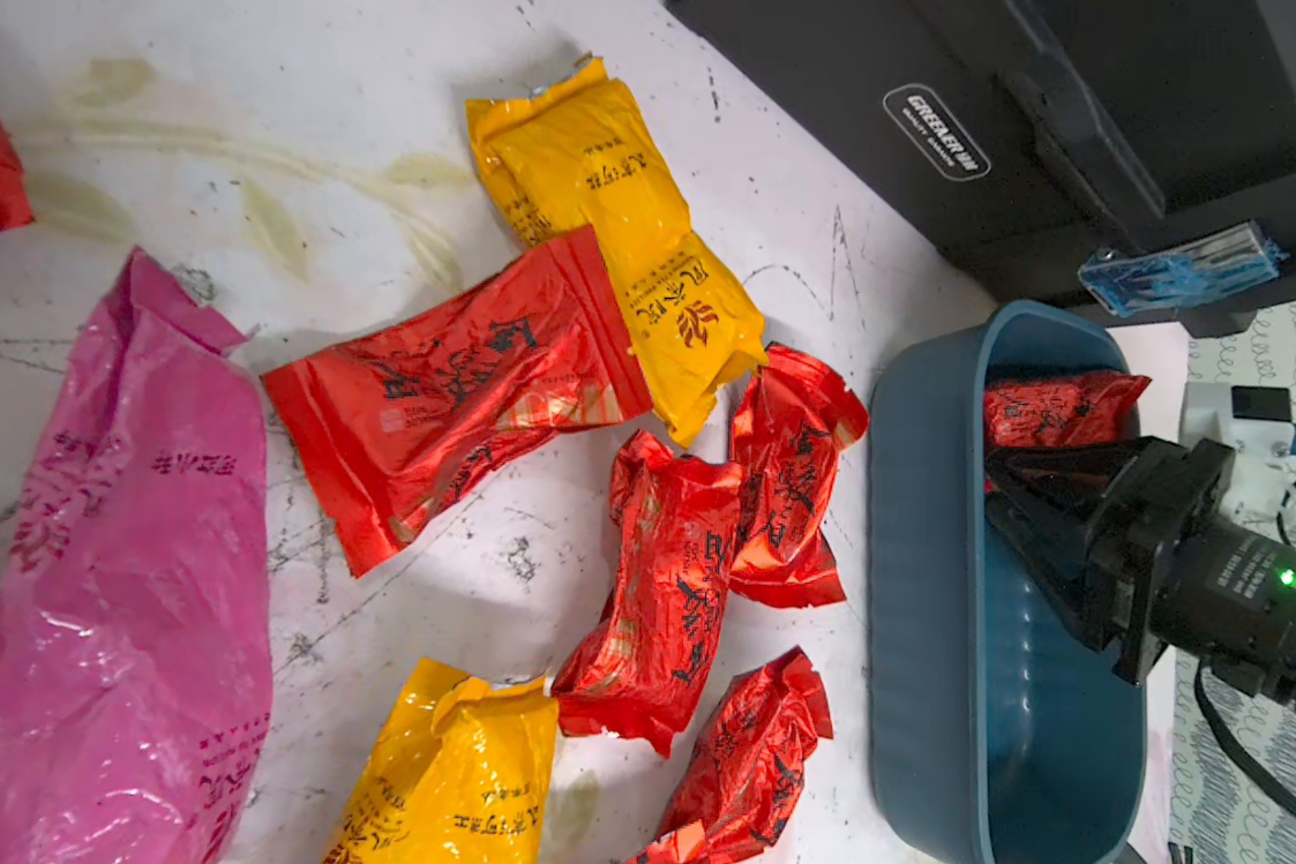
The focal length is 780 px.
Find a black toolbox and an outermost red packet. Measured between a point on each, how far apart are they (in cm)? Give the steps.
Black toolbox: pixel (1074, 29), depth ≈ 25.5 cm
Outermost red packet: pixel (798, 419), depth ≈ 29.6 cm
Difference across the image ≈ 14.6 cm
Depth difference = 29.6 - 25.5 = 4.1 cm
Total distance = sqrt(difference across the image^2 + depth difference^2) = sqrt(14.6^2 + 4.1^2) = 15.2 cm
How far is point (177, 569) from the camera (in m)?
0.158
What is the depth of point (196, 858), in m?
0.151
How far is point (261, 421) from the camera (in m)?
0.186
